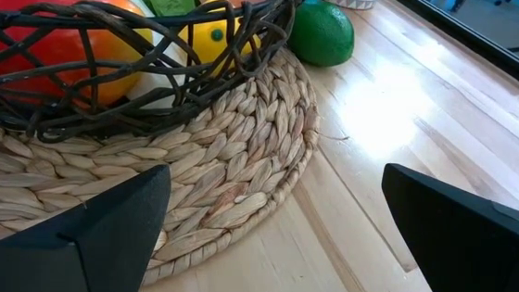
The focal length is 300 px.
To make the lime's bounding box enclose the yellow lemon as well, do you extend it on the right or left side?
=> left
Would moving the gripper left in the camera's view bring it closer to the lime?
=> no
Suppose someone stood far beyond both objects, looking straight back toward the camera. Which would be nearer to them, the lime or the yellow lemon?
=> the lime
